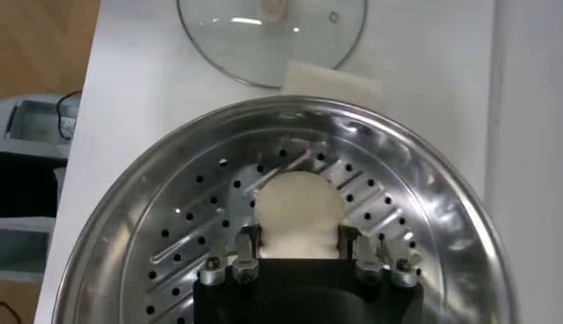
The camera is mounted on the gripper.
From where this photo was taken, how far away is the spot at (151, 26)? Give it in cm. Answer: 41.6 centimeters.
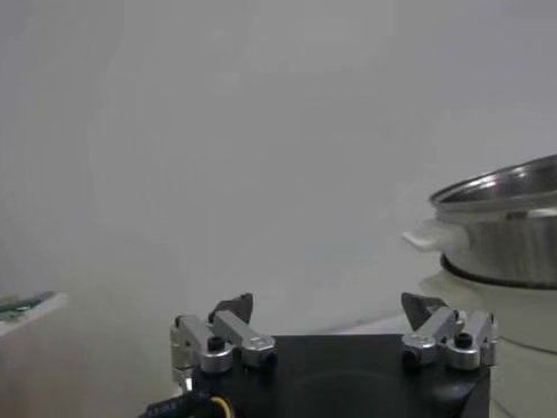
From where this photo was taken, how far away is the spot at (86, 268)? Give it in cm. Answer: 70.7 centimeters.
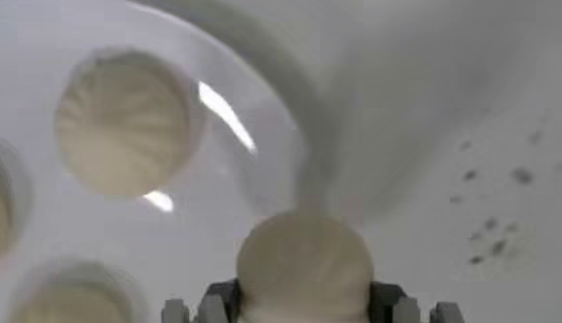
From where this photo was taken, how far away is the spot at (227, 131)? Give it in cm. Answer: 31.2 centimeters.
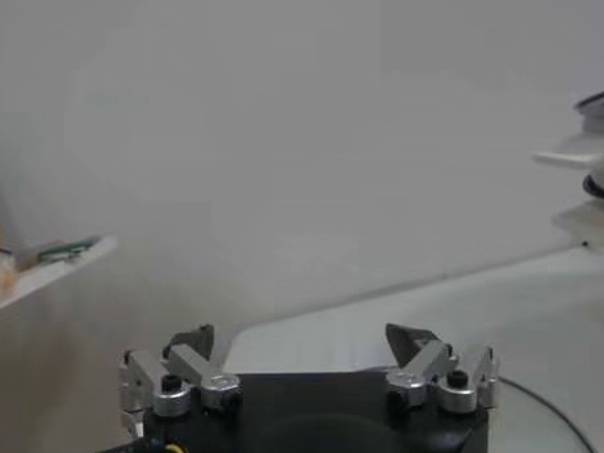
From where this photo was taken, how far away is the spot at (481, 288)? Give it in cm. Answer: 59.6 centimeters.
